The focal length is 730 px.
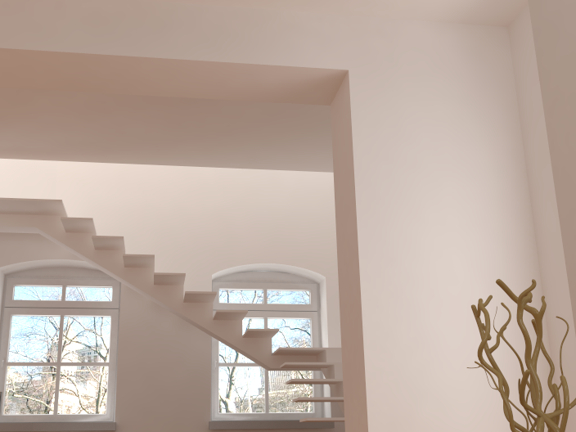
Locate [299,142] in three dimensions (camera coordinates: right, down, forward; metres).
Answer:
(0.11, -0.67, 6.67)

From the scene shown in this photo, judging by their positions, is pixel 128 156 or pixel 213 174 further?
pixel 213 174

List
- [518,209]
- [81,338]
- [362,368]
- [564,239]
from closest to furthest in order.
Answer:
[564,239], [362,368], [518,209], [81,338]

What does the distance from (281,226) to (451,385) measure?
14.8ft

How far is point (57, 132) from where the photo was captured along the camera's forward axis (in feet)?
20.8

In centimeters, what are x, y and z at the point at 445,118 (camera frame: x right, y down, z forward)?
(100, -62, 463)

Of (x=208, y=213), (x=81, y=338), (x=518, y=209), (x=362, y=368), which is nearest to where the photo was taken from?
(x=362, y=368)

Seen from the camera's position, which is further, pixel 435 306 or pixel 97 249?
pixel 97 249

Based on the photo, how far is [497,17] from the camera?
15.8 feet

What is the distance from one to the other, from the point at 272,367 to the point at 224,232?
5.85 feet

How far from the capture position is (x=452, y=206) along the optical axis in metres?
4.45

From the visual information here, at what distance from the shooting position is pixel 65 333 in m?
9.64

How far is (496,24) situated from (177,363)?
477 cm

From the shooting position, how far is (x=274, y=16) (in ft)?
15.3

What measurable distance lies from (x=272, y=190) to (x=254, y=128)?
2233mm

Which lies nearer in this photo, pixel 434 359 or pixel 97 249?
pixel 434 359

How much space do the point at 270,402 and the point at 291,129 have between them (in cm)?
477

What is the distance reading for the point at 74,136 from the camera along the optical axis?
6.40 metres

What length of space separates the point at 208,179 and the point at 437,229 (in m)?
4.47

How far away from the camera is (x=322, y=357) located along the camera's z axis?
704 centimetres

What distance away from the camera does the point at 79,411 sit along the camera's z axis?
9362mm

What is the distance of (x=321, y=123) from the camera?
20.7 feet

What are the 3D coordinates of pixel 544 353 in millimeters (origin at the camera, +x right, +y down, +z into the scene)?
(699, 374, 1996)
